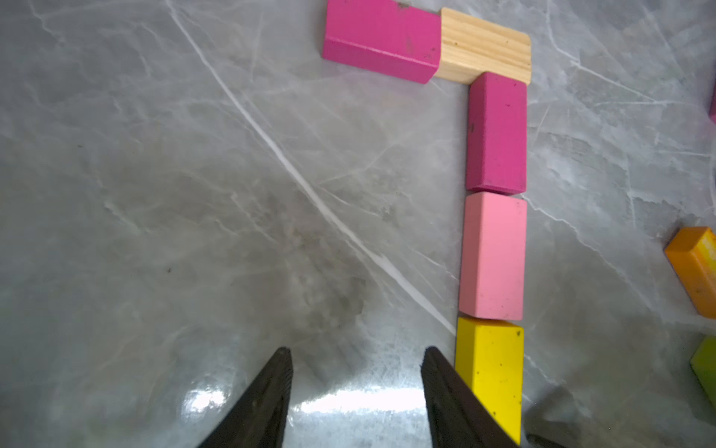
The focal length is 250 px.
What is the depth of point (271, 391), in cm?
7.4
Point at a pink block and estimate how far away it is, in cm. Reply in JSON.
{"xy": [492, 255], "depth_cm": 13.0}
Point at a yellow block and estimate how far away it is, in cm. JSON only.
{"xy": [488, 373], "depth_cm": 12.5}
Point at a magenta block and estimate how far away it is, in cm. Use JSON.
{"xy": [496, 132], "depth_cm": 13.6}
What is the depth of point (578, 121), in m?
0.172
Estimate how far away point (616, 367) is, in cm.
16.4
